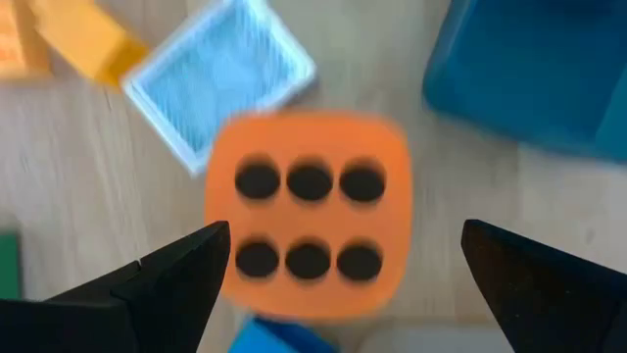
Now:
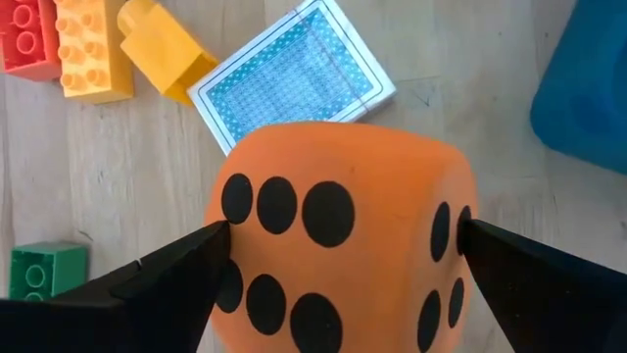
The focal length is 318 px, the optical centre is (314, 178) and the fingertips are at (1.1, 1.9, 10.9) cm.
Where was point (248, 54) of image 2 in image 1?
[177, 43]
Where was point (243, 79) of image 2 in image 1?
[176, 67]
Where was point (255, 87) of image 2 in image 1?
[187, 74]
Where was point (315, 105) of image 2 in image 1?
[246, 87]
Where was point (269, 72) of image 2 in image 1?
[200, 59]
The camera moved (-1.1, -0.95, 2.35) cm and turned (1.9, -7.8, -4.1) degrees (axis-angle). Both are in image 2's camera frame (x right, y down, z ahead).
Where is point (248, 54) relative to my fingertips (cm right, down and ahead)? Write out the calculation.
In image 1: (177, 43)
Lens distortion: small
Without the rotation = (177, 43) rotated by (-1.9, 7.8, 4.1) degrees = (236, 54)
Disparity in x = 236 - 248 = -12 px
Pixels from centre = 236 - 314 = -78 px
Depth = (focal length * move right - pixels from centre * move ahead) / disparity = (318 * (-1.1) - (-78) * 2.35) / (-12) = (-349.8 - (-183.3)) / (-12) = -166.5 / (-12) = 13.9 cm
Right of the camera = (x - centre x) * depth / focal length = (248 - 314) * 13.9 / 318 = -2.9 cm
Down from the camera = (y - centre y) * depth / focal length = (54 - 178) * 13.9 / 318 = -5.4 cm
From the fingertips = (right, down, depth) - fingertips = (-2.9, -5.4, 13.9) - (1.1, 1.9, 10.9) = (-4.0, -7.3, 3.0) cm
Would the fingertips close on that exact spot? no
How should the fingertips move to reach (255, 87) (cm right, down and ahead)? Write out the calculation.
In image 1: (187, 74)
Lens distortion: small
Without the rotation = (187, 74) rotated by (-1.9, 7.8, 4.1) degrees = (243, 83)
Disparity in x = 243 - 255 = -12 px
Pixels from centre = 243 - 314 = -71 px
Depth = (focal length * move right - pixels from centre * move ahead) / disparity = (318 * (-1.1) - (-71) * 2.35) / (-12) = (-349.8 - (-166.85)) / (-12) = -182.95 / (-12) = 15.2 cm
Right of the camera = (x - centre x) * depth / focal length = (255 - 314) * 15.2 / 318 = -2.8 cm
Down from the camera = (y - centre y) * depth / focal length = (87 - 178) * 15.2 / 318 = -4.3 cm
From the fingertips = (right, down, depth) - fingertips = (-2.8, -4.3, 15.2) - (1.1, 1.9, 10.9) = (-3.9, -6.2, 4.3) cm
Would the fingertips close on that exact spot? no
